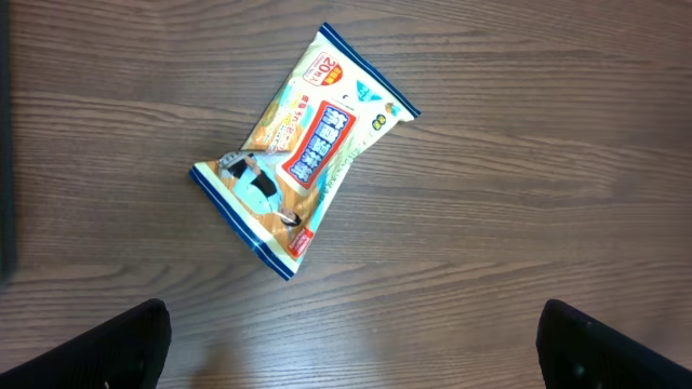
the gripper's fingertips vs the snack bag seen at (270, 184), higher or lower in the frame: lower
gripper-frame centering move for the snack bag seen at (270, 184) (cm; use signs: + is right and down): [-7, 7]
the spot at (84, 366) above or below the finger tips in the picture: below
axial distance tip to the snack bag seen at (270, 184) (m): 0.24
